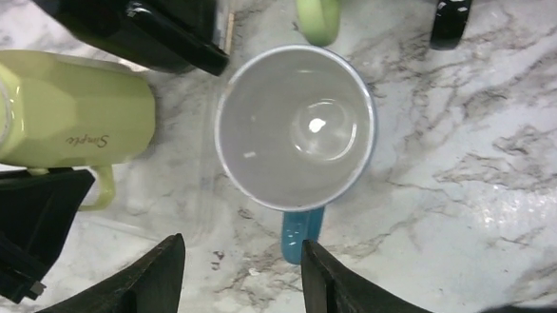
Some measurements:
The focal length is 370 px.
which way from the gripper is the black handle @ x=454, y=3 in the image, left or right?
right
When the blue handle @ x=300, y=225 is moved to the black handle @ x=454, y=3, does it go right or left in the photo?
right
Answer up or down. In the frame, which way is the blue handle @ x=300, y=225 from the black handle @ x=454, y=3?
down
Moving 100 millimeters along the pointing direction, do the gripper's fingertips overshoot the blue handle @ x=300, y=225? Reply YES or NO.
YES
